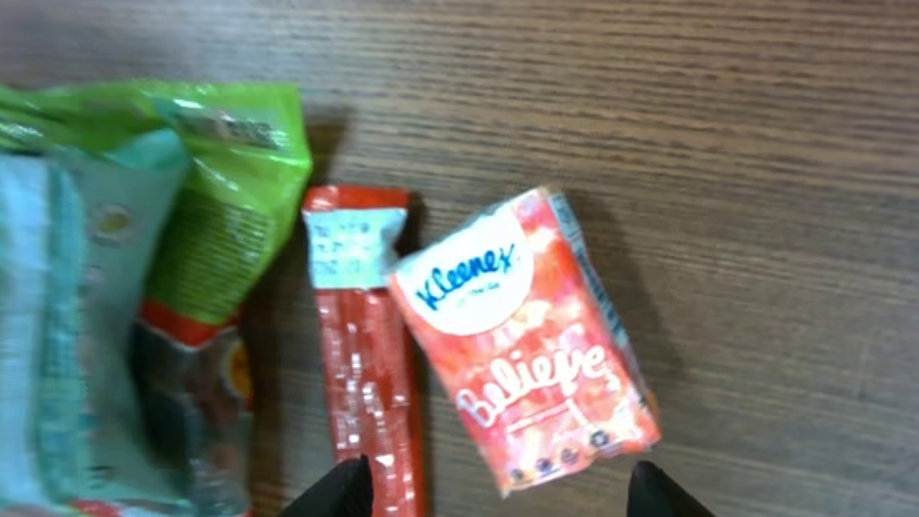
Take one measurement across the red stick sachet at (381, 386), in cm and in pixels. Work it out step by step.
True size: about 2.9 cm
Endpoints: (325, 390), (413, 384)
Size in the image = sqrt((413 - 325)^2 + (390 - 384)^2) = 88 px
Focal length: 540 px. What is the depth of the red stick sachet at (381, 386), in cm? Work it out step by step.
Distance = focal length * true size / size in the image = 540 * 2.9 / 88 = 17.8 cm
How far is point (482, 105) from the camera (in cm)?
16.2
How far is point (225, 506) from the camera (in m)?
0.183
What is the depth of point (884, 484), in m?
0.158
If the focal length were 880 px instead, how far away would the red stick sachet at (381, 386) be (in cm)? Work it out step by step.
Distance = focal length * true size / size in the image = 880 * 2.9 / 88 = 29.0 cm
